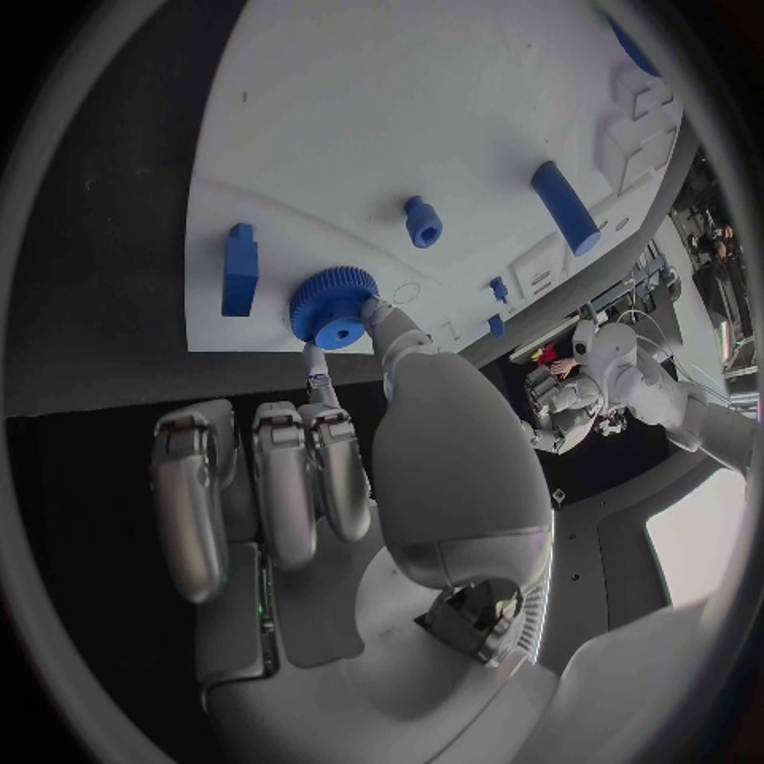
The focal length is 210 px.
Input: Comparing closeness to the camera, which of these claims is a mistake: the round blue toothed gear is nearer or the blue block at <242, 269> is nearer?
A) the blue block is nearer B) the round blue toothed gear is nearer
Output: B
Input: If the camera may only move in a straight line, which of the blue block at <242, 269> or the round blue toothed gear is the shorter trip to bump?
A) the blue block B) the round blue toothed gear
Output: A
Input: Compared with the left side of the image, does the right side show more or less of the blue block at <242, 269>?
A) more B) less
Output: B
